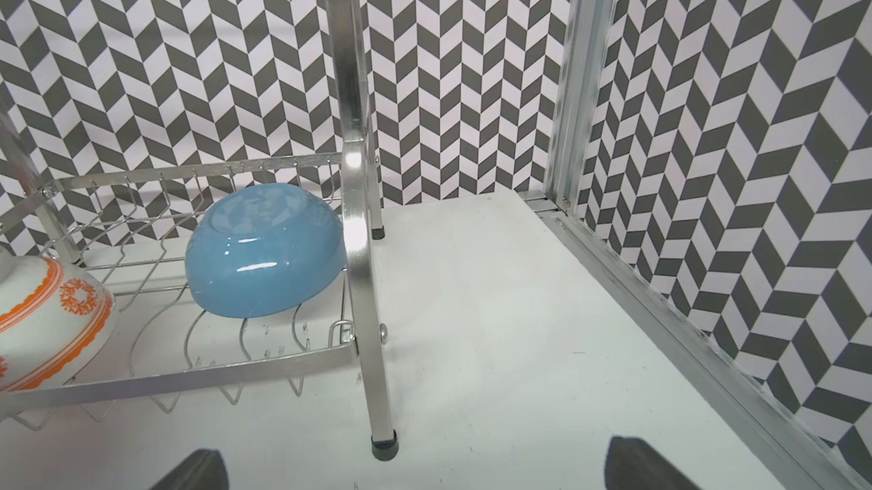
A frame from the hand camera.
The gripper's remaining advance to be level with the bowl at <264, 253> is 14.7 centimeters.
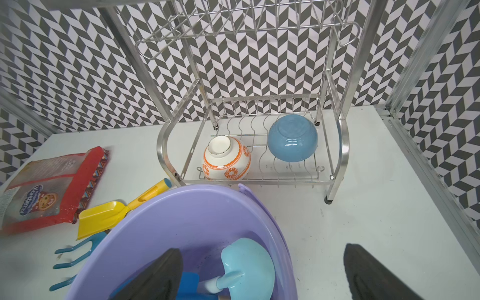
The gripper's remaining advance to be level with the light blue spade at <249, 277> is 5.4 centimeters.
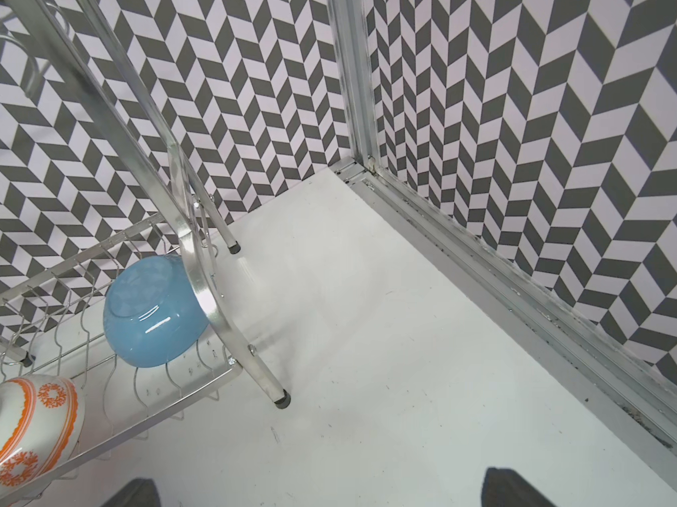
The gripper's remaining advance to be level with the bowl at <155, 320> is 19.0 centimeters.
